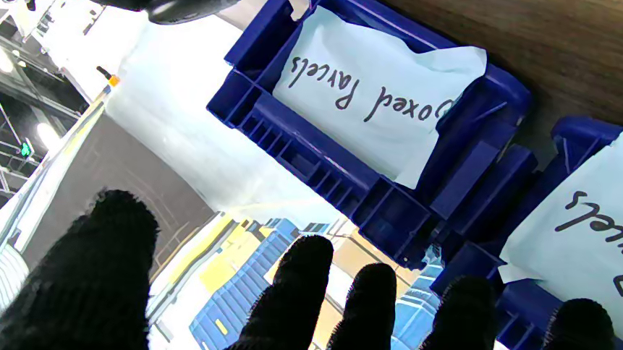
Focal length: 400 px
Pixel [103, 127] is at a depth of 93.1 cm.
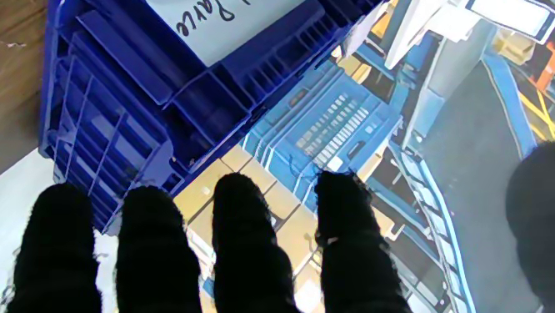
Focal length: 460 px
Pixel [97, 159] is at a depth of 34.4 cm.
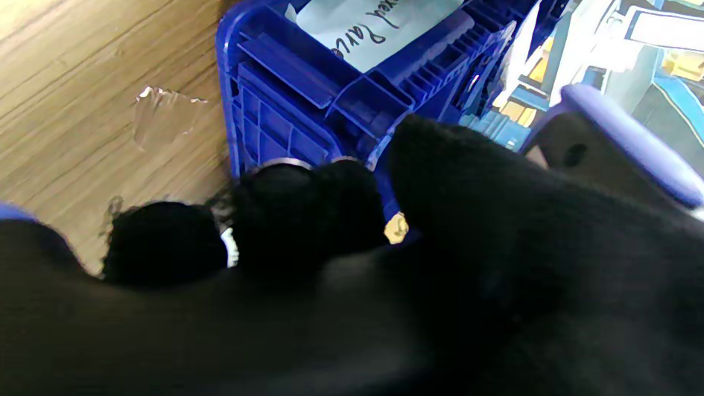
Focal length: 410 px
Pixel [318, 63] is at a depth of 25.5 cm.
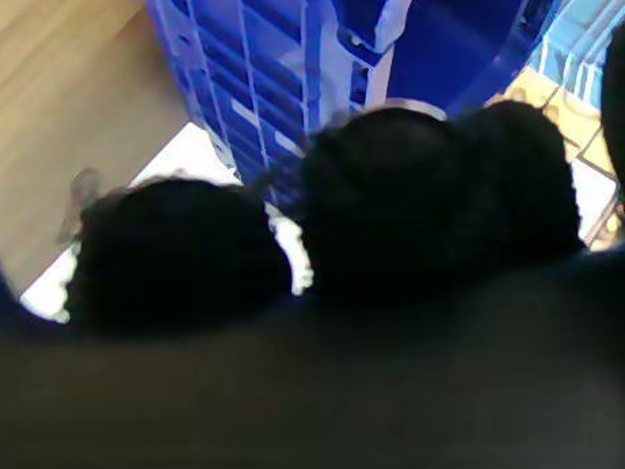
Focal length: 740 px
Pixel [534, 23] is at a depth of 46.1 cm.
